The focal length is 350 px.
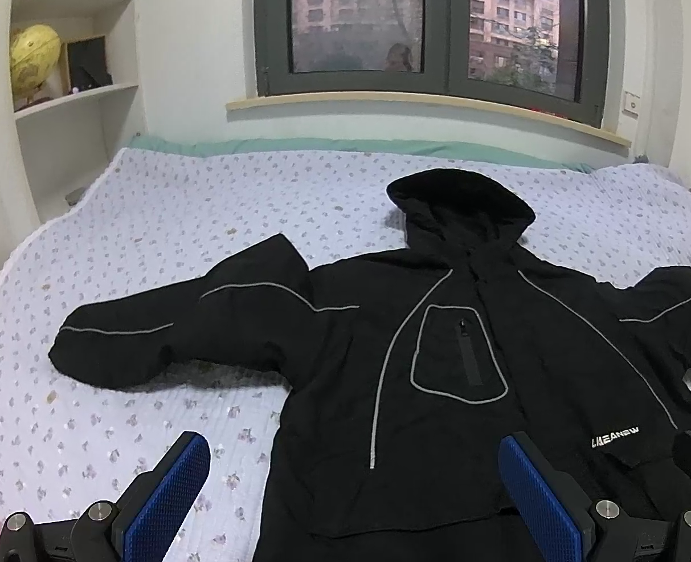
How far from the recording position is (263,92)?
113.8cm

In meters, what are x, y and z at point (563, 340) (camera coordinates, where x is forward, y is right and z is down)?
(0.367, 0.265, 0.065)

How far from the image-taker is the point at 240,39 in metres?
0.99

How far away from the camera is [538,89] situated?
105.6 cm

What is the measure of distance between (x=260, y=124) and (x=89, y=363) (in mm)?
1007

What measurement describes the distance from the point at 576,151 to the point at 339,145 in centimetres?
84.6

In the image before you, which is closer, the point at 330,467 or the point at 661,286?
the point at 330,467

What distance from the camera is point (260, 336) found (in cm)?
34.4

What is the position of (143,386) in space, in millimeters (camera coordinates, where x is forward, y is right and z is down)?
(360, -244, 118)

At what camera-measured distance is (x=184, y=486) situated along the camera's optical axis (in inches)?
3.21

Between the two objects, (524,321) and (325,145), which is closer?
(524,321)

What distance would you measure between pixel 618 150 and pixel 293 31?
1272mm

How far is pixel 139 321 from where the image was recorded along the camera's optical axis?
408 mm

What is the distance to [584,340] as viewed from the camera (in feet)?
1.19

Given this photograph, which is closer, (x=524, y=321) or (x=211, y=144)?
(x=524, y=321)

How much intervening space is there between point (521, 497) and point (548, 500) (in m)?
0.02

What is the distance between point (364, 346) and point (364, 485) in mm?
163

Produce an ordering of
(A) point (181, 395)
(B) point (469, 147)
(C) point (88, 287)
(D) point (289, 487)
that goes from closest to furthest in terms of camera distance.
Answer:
(D) point (289, 487) < (A) point (181, 395) < (C) point (88, 287) < (B) point (469, 147)

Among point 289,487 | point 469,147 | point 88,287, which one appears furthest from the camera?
point 469,147

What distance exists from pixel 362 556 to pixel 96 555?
0.22 meters

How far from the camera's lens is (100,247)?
63.9 cm

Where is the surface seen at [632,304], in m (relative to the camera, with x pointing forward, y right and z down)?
(0.409, 0.436, 0.018)

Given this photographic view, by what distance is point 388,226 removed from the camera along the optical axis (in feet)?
2.30
